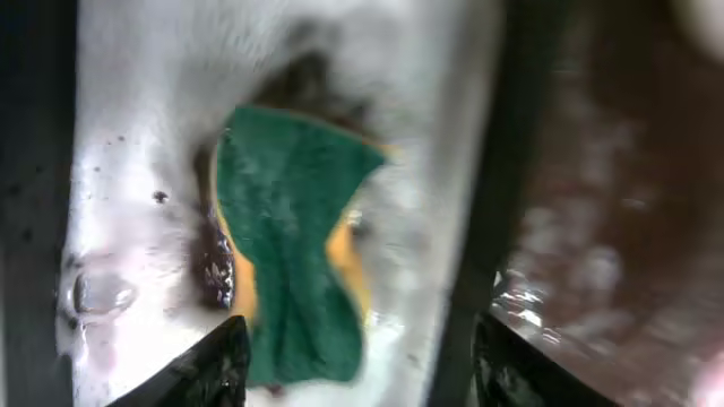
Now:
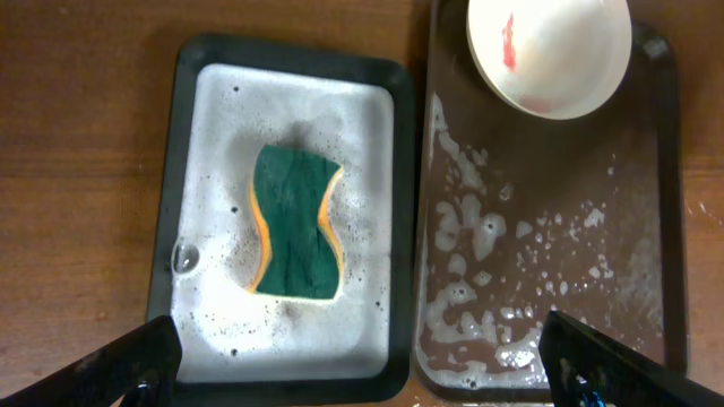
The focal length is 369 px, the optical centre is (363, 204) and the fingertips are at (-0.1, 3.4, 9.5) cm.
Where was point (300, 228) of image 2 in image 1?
[302, 270]
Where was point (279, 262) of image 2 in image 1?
[269, 333]
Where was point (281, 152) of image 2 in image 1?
[273, 123]
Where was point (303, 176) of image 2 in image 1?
[315, 181]
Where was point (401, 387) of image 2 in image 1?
out of view
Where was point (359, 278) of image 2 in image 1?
[389, 324]
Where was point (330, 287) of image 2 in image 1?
[348, 367]
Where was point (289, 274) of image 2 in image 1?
[283, 345]
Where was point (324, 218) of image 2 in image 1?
[344, 255]
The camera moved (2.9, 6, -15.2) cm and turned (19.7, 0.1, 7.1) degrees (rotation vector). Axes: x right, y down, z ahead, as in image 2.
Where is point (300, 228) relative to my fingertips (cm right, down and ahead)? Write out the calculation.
In image 1: (302, 270)
Lens distortion: small
Without the rotation = (302, 270) rotated by (-19.7, -0.1, -7.1) degrees = (311, 424)
Disparity in y = 424 − 228 = 196 px
Pixels from centre = 424 − 204 = 220 px
Depth = (focal length × move down − pixels from centre × move ahead) ÷ disparity = (369 × 6 − 220 × (-15.2)) ÷ 196 = (2214 − (-3344)) ÷ 196 = 5558 ÷ 196 = 28.4 cm
Right of the camera = (x − centre x) × depth ÷ focal length = (300 − 363) × 28.4 ÷ 369 = -4.8 cm
Down from the camera = (y − centre y) × depth ÷ focal length = (228 − 204) × 28.4 ÷ 369 = 1.8 cm
Offset = (right, down, depth) − fingertips = (-4.8, 1.8, 28.4) − (-0.1, 3.4, 9.5) = (-4.7, -1.6, 18.9) cm
Would the fingertips close on that exact spot? no
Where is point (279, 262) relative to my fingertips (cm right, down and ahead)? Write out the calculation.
In image 1: (269, 333)
Lens distortion: small
Without the rotation = (269, 333) rotated by (-19.7, -0.1, -7.1) degrees = (277, 517)
Disparity in y = 517 − 262 = 255 px
Pixels from centre = 517 − 204 = 313 px
Depth = (focal length × move down − pixels from centre × move ahead) ÷ disparity = (369 × 6 − 313 × (-15.2)) ÷ 255 = (2214 − (-4757.6)) ÷ 255 = 6971.6 ÷ 255 = 27.3 cm
Right of the camera = (x − centre x) × depth ÷ focal length = (279 − 363) × 27.3 ÷ 369 = -6.2 cm
Down from the camera = (y − centre y) × depth ÷ focal length = (262 − 204) × 27.3 ÷ 369 = 4.3 cm
Offset = (right, down, depth) − fingertips = (-6.2, 4.3, 27.3) − (-0.1, 3.4, 9.5) = (-6.1, 0.9, 17.8) cm
Would the fingertips close on that exact spot? no
